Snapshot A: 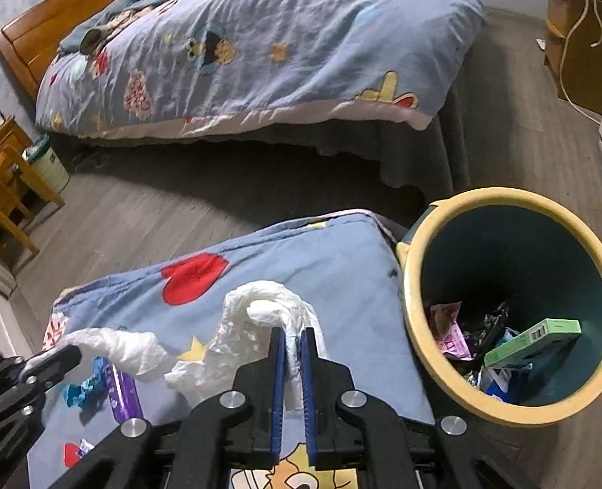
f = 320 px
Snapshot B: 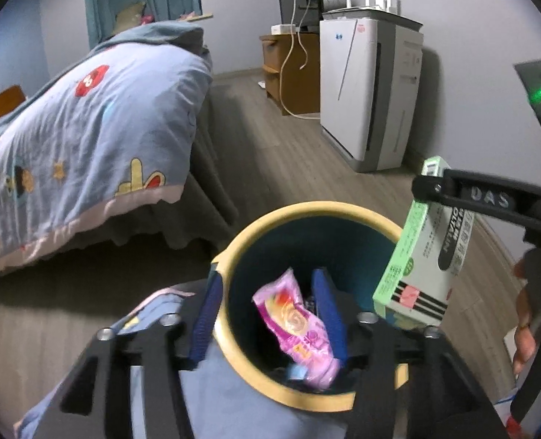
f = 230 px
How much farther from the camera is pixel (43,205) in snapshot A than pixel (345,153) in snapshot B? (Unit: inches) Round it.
15
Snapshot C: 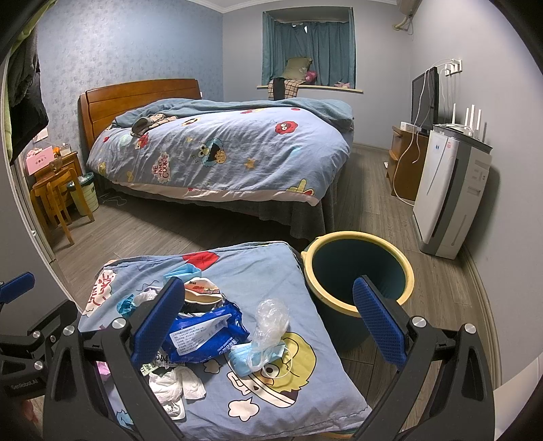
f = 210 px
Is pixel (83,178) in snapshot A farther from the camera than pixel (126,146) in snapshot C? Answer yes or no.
Yes
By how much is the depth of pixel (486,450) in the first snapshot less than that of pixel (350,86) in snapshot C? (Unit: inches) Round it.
94
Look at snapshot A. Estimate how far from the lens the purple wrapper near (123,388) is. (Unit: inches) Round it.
11
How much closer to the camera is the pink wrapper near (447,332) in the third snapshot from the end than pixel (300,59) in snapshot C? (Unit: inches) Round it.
97
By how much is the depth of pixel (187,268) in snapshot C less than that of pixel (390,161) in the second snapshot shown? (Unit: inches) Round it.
15
